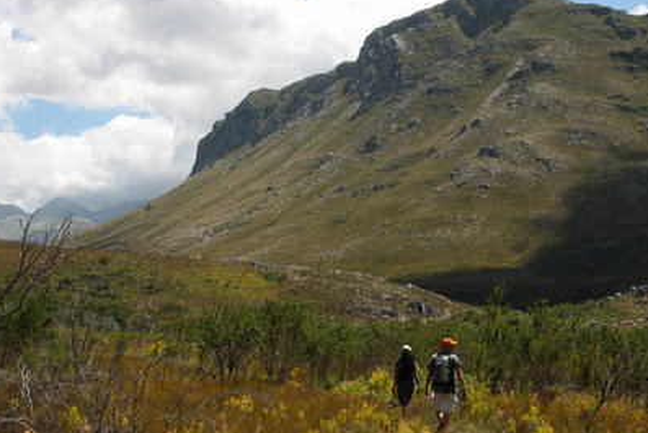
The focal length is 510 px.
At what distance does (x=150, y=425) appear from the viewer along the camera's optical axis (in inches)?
254

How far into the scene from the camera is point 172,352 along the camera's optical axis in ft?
43.6

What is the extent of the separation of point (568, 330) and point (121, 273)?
106ft

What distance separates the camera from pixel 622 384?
11.2 metres

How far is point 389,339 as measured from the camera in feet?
58.0

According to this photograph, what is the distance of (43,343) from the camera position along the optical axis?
1341 centimetres

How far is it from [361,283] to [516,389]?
35.5m

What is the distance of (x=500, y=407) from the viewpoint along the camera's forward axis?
9490mm

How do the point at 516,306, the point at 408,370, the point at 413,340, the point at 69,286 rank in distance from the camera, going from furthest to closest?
the point at 516,306
the point at 69,286
the point at 413,340
the point at 408,370

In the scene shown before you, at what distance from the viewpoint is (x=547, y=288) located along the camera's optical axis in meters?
72.2

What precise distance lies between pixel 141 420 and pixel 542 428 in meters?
5.44

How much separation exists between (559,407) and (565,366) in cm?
461

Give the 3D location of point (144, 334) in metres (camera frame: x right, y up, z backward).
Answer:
(-8.76, -5.82, -25.28)

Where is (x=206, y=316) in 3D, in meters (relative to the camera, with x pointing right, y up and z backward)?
(-3.04, -2.62, -13.37)

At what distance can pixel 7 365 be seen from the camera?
40.0ft

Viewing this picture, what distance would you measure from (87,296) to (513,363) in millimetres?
28121

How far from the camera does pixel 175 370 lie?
14145 mm

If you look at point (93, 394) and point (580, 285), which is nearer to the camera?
point (93, 394)

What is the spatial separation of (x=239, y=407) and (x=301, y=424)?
1349 mm

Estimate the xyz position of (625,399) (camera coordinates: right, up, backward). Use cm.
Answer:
(708, -430, -1151)

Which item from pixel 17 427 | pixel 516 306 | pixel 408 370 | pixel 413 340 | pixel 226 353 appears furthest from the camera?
pixel 516 306

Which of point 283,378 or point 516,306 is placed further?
point 516,306

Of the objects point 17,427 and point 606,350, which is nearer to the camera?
point 17,427
